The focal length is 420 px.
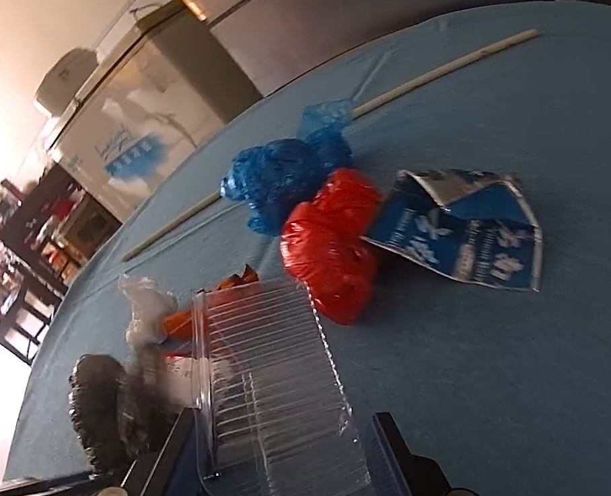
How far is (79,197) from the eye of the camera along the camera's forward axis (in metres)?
3.345

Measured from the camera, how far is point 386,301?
0.221 m

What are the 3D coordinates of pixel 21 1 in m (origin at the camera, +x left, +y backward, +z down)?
(1.661, -1.747, -1.615)

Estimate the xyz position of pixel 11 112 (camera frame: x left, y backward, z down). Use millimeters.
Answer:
(2495, -2793, -1299)

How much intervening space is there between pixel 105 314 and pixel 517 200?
43.6cm

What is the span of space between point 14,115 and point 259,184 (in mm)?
3709

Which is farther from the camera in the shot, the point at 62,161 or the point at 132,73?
the point at 62,161

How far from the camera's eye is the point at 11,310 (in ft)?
7.328

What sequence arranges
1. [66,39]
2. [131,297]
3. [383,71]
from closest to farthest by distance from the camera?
[131,297]
[383,71]
[66,39]

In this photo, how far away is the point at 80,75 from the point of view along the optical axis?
4.658 feet

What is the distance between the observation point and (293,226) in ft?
0.670

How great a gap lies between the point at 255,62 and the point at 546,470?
91.4cm

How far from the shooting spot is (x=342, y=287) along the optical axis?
19.1cm

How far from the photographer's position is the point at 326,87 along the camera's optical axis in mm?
563

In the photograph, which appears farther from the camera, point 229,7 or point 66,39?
point 66,39

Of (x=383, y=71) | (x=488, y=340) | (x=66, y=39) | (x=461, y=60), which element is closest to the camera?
(x=488, y=340)

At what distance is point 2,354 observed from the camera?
10.668 ft

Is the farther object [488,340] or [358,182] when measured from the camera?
[358,182]

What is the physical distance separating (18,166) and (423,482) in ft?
15.428

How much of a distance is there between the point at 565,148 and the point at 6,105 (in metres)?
3.891

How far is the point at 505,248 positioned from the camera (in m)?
0.188

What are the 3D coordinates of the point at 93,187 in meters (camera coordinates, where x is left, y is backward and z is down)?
(0.990, -1.768, -0.318)

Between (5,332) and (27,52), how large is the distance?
1944mm
